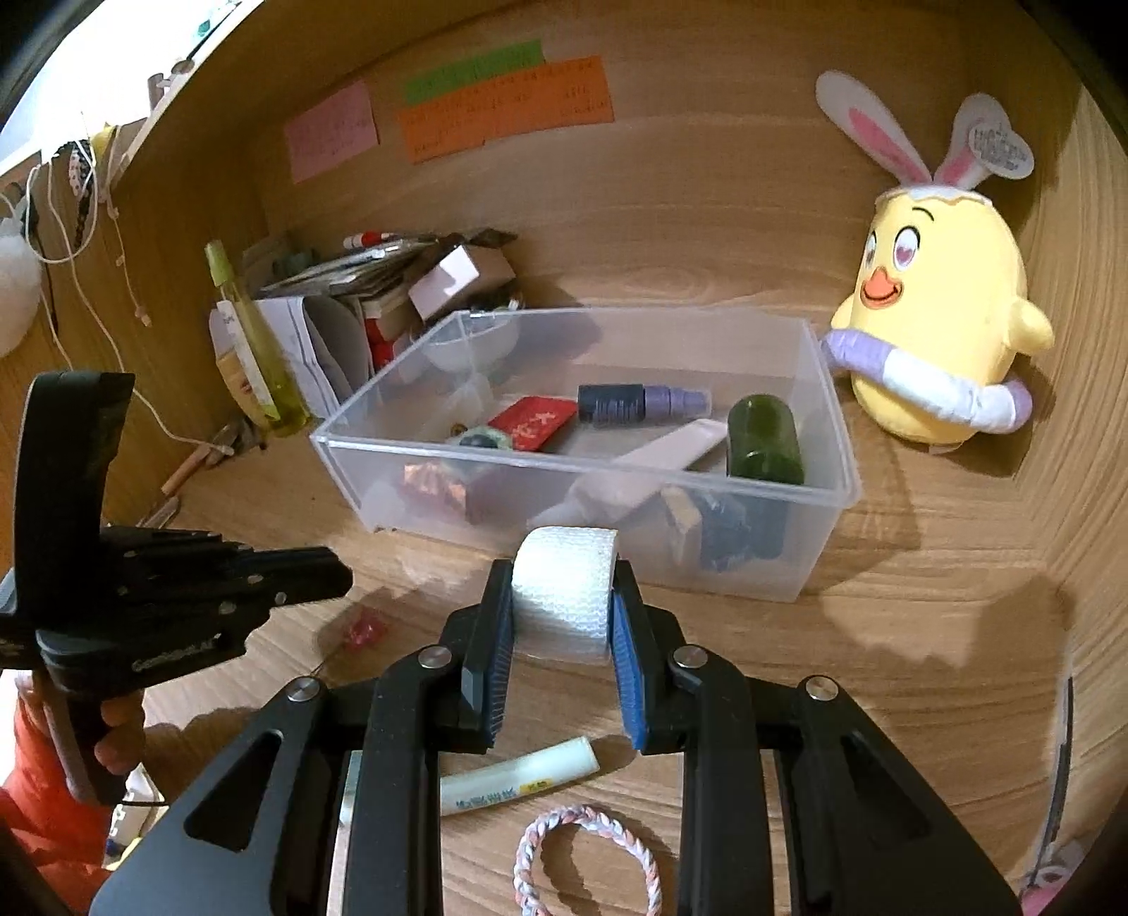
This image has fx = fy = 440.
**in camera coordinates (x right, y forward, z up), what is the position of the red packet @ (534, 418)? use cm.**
(-1.5, 30.7, 3.5)

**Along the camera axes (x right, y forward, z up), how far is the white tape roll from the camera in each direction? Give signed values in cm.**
(0.1, 10.7, -2.5)

